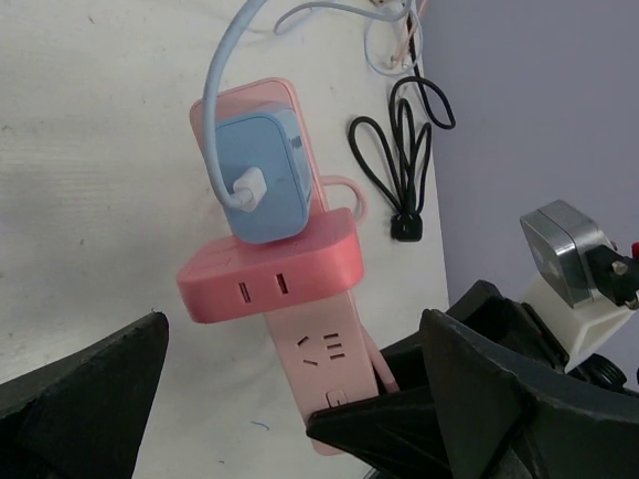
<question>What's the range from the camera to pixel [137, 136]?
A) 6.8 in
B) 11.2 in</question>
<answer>B</answer>
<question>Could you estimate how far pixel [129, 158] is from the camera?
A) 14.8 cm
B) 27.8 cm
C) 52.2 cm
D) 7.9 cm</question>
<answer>B</answer>
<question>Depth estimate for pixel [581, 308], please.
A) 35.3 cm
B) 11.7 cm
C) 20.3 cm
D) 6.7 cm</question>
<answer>C</answer>
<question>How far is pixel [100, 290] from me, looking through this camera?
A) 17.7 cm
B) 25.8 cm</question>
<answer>B</answer>
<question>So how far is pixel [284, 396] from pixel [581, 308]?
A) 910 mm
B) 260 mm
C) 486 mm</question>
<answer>B</answer>
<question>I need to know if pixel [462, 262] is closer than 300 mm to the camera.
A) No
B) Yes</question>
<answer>A</answer>
